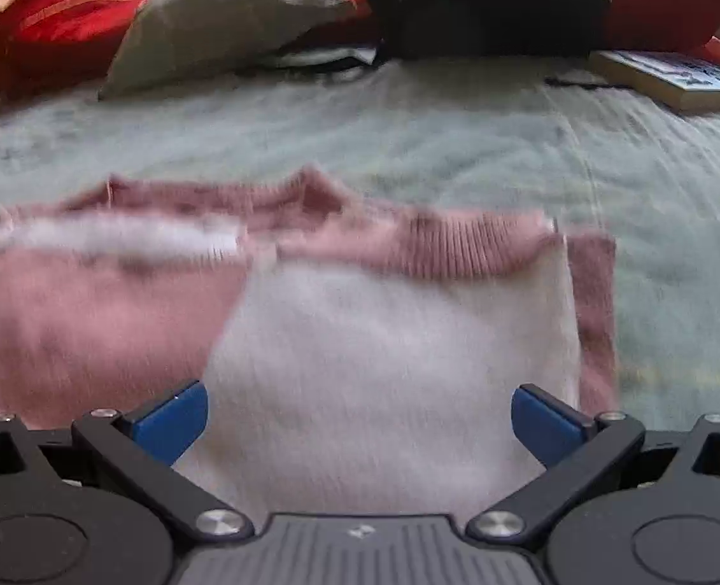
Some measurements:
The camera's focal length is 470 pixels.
**how far away is point x=217, y=90 from the camera in this shot
Reply in plain English.**
I'd say 23.2 in.

**Between the book at x=684, y=78 and point x=375, y=238, how far is it? Reply in plain English.**
Roughly 22.2 in in a straight line.

**Find the distance between the book at x=684, y=78 and the camera. Reply in plain English.**
The camera is 19.1 in from the book at x=684, y=78.

**What depth does the camera see point x=719, y=13 at? Reply in plain English.**
It's about 22.6 in away.

**I'd like the distance from the camera to point x=375, y=238. Reply in plain English.**
Its depth is about 9.1 in.

**Of point x=670, y=272 and point x=356, y=80, which has the smaller depth? Reply in plain English.**
Pretty sure it's point x=670, y=272.

